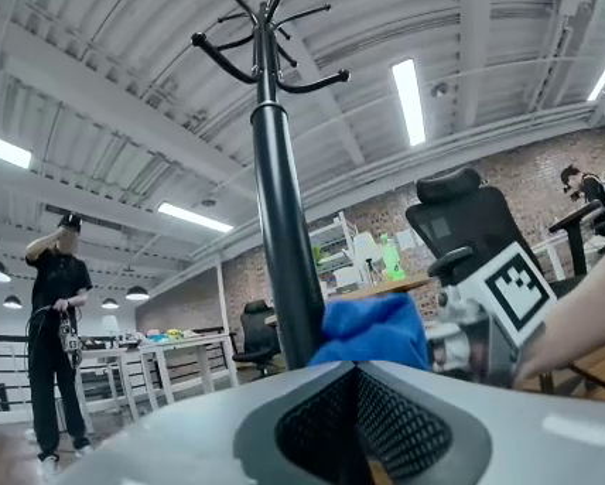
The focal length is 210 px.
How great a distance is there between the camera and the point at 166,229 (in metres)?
3.820

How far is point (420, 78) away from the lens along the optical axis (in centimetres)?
196.2

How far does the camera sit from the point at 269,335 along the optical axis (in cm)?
275.3

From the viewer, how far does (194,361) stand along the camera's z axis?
362.4cm

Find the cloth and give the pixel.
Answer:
(373, 331)

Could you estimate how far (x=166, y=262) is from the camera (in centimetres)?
514.4

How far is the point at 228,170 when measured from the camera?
9.301 feet

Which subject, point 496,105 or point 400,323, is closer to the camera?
point 400,323

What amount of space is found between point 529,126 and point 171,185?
5.683 metres

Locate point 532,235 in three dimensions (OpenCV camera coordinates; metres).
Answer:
(3.167, -0.158, 1.925)

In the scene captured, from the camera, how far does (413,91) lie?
62.10 inches

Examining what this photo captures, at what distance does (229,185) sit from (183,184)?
896 millimetres

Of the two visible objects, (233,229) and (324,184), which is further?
(233,229)

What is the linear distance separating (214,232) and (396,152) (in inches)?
150.06

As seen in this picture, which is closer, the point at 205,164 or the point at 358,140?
the point at 205,164

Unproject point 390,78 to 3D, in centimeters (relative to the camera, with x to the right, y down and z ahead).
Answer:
(92.3, -194.1, 200.6)

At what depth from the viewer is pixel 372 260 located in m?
1.202

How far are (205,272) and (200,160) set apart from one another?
129.37 inches
